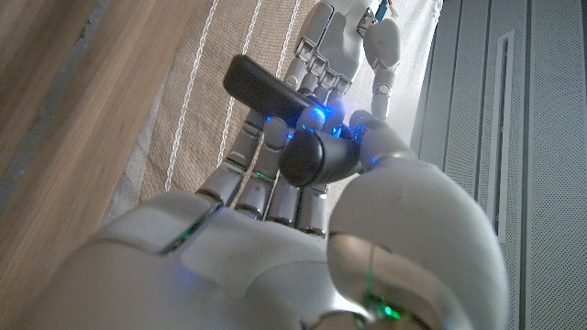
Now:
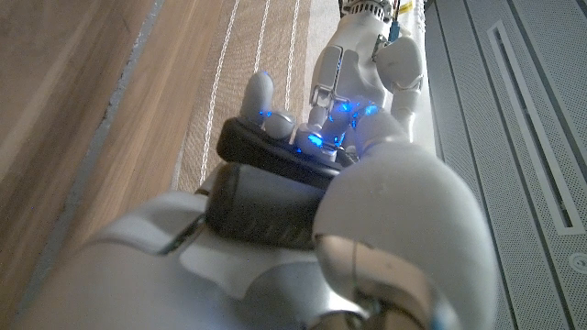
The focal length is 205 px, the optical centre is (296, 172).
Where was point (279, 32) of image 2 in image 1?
out of view
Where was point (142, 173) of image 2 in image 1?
[119, 100]
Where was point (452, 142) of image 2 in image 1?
[432, 140]
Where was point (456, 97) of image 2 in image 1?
[449, 97]
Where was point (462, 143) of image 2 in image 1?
[440, 143]
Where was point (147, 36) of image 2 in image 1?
out of view
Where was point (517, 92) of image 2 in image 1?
[501, 108]
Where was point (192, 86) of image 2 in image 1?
[182, 16]
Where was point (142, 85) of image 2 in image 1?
[125, 6]
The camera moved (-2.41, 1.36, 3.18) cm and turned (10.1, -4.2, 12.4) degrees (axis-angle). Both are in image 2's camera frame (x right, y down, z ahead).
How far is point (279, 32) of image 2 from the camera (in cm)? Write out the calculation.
Match in image 1: out of view, so can't triangulate
Depth ≈ 67.4 cm
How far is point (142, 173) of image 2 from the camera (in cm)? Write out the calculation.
Match in image 1: (119, 100)
Lens distortion: small
Corrected for the turn = (119, 100) rotated by (-10.1, 4.2, -12.4) degrees = (142, 175)
Parallax in y = 175 - 173 = 2 px, too small to triangulate
Depth ≈ 35.8 cm
